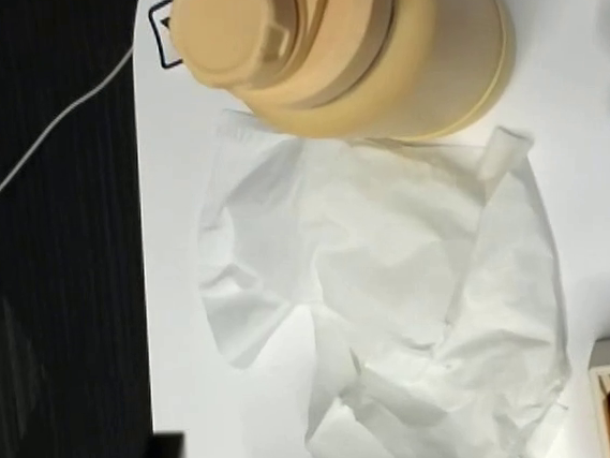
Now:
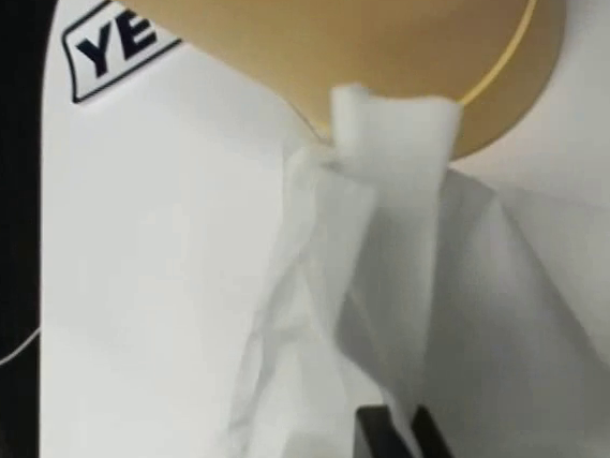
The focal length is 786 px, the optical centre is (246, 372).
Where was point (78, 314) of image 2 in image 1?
[174, 224]
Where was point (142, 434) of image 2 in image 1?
[227, 307]
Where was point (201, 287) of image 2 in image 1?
[269, 211]
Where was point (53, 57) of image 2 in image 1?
[141, 30]
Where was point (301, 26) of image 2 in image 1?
[388, 133]
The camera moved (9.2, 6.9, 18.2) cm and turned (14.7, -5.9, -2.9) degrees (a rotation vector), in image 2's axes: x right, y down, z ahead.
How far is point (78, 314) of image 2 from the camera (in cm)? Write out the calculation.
Match in image 1: (174, 224)
Lens distortion: small
With the camera's turn undone = (174, 224) rotated by (-14.7, 5.9, 2.9) degrees = (258, 426)
Parallax in x = 258 − 78 = 180 px
Pixels from centre = 258 − 246 = 12 px
Depth = (focal length × move right − pixels from centre × move ahead) / parallax = (786 × 9.2 − 12 × 18.2) / 180 = (7231.2 − 218.4) / 180 = 7012.8 / 180 = 39.0 cm
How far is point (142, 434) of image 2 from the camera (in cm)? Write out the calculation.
Match in image 1: (227, 307)
Lens distortion: small
With the camera's turn undone = (227, 307) rotated by (-14.7, 5.9, 2.9) degrees = (307, 512)
Parallax in x = 307 − 142 = 165 px
Pixels from centre = 307 − 246 = 61 px
Depth = (focal length × move right − pixels from centre × move ahead) / parallax = (786 × 9.2 − 61 × 18.2) / 165 = (7231.2 − 1110.2) / 165 = 6121 / 165 = 37.1 cm
